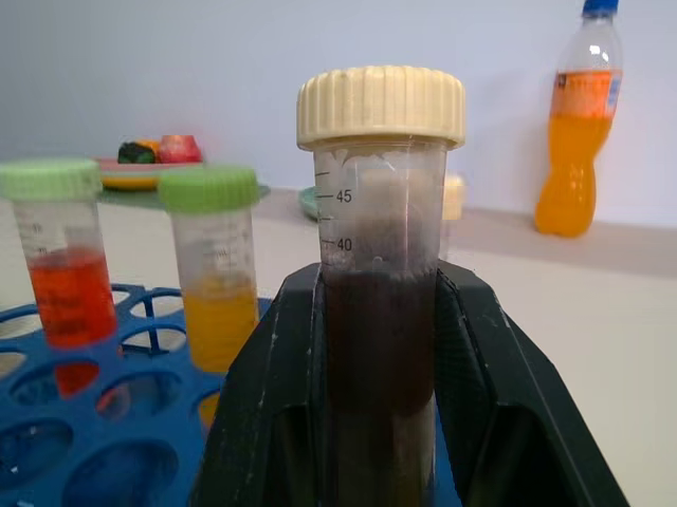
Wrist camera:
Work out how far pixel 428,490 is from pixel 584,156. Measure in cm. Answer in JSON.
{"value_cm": 45.6}

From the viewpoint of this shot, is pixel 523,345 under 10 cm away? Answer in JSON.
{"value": true}

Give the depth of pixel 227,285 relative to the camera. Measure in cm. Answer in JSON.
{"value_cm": 14.8}

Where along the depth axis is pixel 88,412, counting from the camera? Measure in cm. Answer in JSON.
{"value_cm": 13.6}

